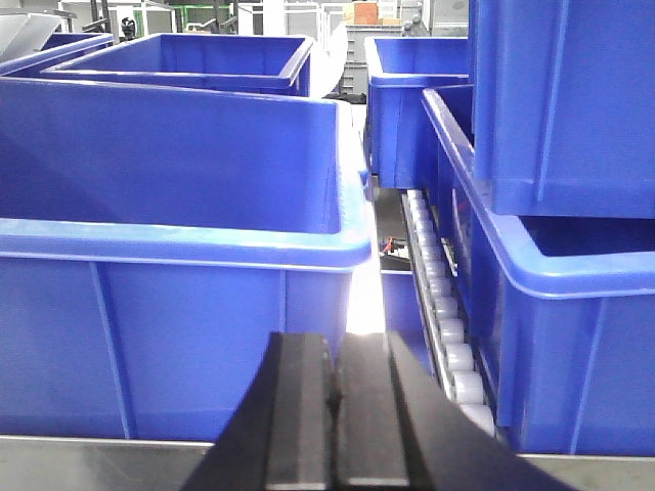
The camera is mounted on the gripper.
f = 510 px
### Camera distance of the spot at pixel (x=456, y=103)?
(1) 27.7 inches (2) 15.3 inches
(1)

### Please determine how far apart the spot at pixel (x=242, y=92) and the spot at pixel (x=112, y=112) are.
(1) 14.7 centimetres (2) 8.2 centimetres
(1)

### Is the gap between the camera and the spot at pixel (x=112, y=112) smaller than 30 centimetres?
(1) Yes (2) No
(2)

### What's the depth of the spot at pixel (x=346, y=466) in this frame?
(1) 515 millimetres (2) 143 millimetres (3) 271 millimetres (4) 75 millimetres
(4)

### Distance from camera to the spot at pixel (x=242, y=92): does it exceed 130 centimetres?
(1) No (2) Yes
(1)

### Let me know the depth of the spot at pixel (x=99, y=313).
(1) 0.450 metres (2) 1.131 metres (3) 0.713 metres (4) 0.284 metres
(4)

